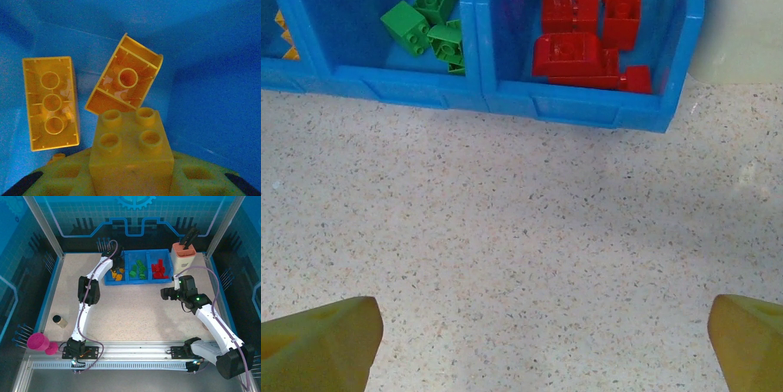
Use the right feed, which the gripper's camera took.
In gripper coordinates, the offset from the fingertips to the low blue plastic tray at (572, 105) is 1.0 in to the right, 0.4 in up and 8.1 in forward.
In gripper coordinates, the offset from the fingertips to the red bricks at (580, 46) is 1.3 in to the right, 2.1 in up and 9.9 in forward.
